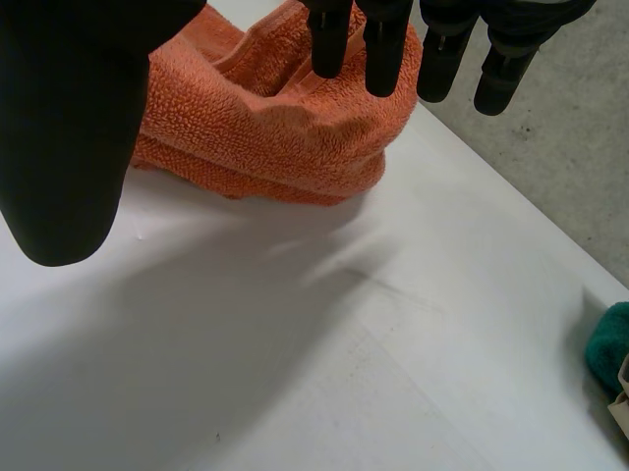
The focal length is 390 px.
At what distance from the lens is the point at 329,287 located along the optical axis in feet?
0.713

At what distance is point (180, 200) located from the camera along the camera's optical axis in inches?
7.93

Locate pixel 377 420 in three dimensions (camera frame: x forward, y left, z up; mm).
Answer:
(174, -30, -85)

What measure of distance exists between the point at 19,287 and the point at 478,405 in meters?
0.227

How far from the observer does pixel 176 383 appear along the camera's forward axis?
13.8cm

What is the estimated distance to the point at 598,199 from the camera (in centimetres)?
58.3

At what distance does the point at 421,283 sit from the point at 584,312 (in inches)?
10.07

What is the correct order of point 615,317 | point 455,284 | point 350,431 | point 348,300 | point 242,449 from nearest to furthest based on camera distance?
point 242,449, point 350,431, point 348,300, point 455,284, point 615,317

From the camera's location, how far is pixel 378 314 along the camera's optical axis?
225mm

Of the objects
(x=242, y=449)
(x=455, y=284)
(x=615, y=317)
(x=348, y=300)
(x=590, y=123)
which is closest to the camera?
(x=242, y=449)

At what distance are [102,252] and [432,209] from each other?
29.7 cm

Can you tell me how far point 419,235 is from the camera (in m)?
0.320

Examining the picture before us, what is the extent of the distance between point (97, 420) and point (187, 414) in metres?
0.028

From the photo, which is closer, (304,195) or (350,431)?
(350,431)

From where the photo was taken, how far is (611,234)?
0.585 m

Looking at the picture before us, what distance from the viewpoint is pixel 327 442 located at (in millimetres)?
154

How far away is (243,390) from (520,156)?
63.0 cm

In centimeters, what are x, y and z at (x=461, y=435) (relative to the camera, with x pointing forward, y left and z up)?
(19.5, -7.6, -10.3)

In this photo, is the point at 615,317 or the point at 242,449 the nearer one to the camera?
the point at 242,449

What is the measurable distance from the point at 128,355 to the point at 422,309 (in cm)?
17.8

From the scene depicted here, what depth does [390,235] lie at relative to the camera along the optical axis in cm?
29.4

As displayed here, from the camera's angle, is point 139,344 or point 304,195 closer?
point 139,344

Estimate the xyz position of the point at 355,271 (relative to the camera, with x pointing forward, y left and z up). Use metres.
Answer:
(0.240, -0.027, -0.024)
